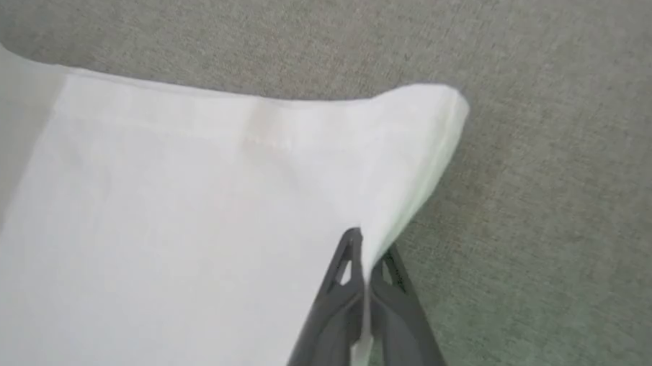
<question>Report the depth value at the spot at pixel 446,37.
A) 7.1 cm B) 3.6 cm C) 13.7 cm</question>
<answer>C</answer>
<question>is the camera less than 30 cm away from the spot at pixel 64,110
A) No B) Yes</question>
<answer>B</answer>
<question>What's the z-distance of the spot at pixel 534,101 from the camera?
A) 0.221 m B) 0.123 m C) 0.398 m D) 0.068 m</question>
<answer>B</answer>
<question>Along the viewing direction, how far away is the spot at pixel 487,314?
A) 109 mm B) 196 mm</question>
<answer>A</answer>
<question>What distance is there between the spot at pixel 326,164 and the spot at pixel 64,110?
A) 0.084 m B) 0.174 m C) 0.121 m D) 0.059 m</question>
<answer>C</answer>
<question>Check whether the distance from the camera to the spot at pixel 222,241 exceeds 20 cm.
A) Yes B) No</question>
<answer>B</answer>
